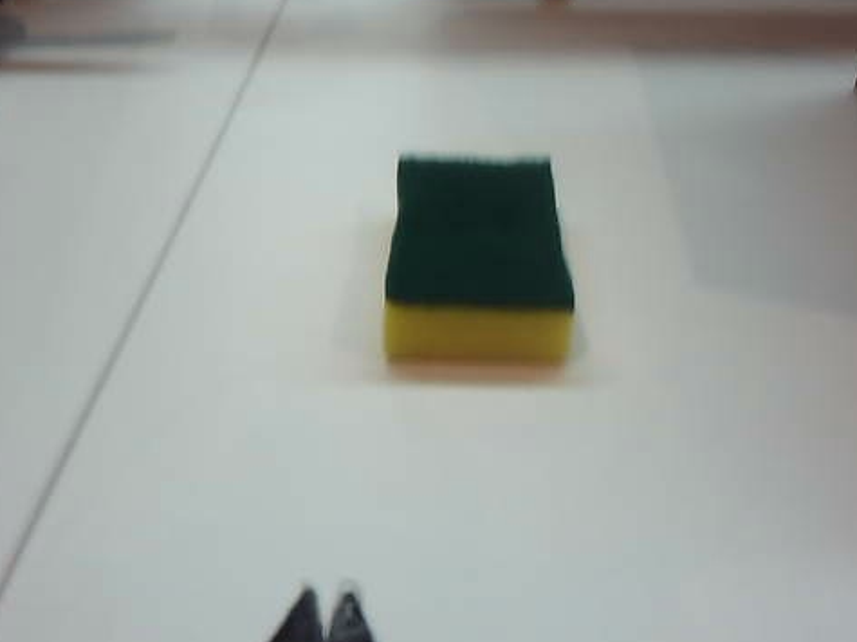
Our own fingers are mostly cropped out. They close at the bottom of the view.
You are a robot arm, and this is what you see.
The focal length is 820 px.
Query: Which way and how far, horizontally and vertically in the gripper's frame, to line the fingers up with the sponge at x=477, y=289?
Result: right: 3.3 cm, then down: 6.5 cm
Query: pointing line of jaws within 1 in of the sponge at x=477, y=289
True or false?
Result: false
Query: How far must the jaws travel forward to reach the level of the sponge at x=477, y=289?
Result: about 20.1 cm
